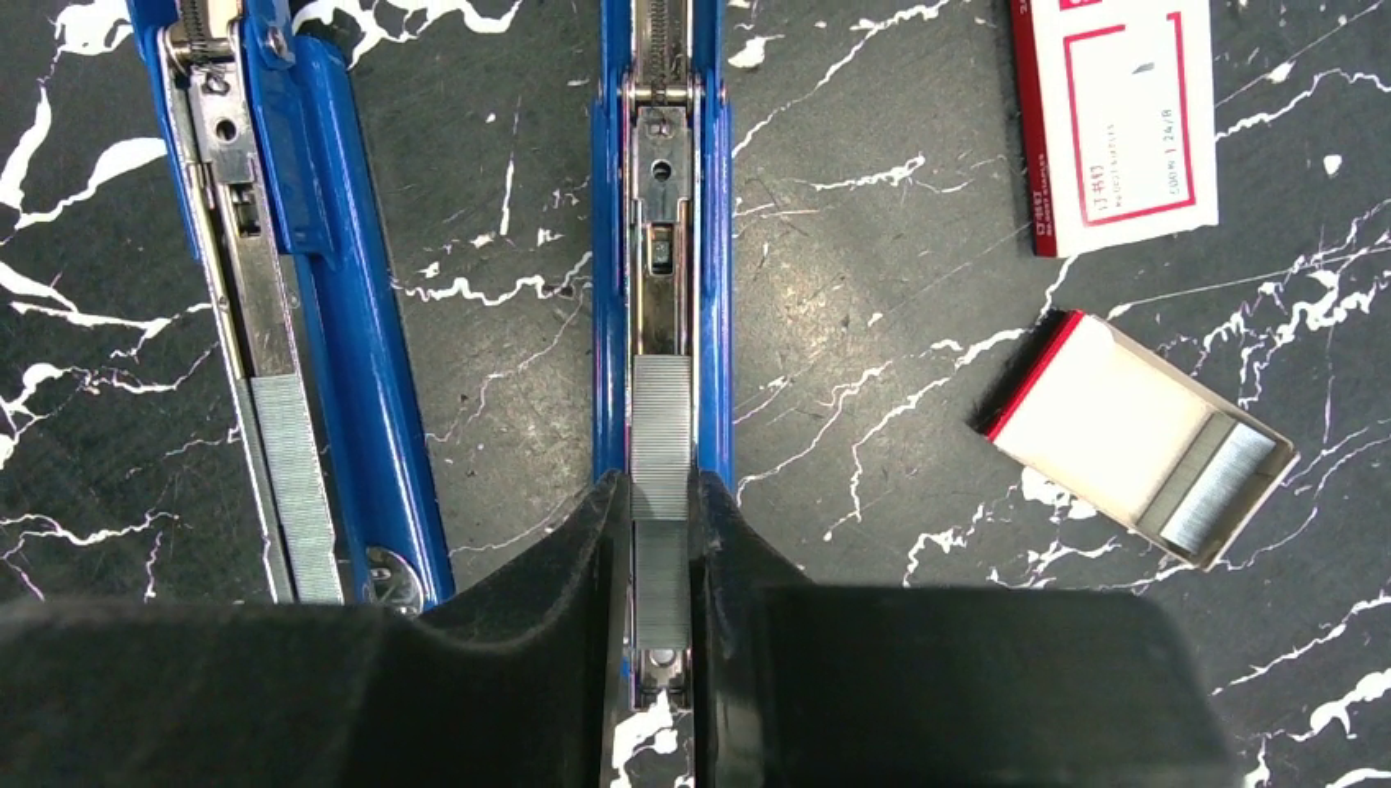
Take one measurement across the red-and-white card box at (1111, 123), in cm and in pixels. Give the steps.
Physical span ~ 4.2 cm
Edges: (1024, 129), (1214, 118)
Span in pixels = sqrt((1214 - 1024)**2 + (129 - 118)**2) = 190 px
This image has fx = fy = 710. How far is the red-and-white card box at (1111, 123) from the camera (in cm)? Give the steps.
Depth = focal length * physical span / span in pixels = 710 * 4.2 / 190 = 15.7 cm
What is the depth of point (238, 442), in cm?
18.1
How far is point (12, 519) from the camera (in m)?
0.184
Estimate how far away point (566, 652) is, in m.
0.085
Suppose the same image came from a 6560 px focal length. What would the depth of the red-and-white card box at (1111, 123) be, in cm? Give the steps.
Depth = focal length * physical span / span in pixels = 6560 * 4.2 / 190 = 145.0 cm
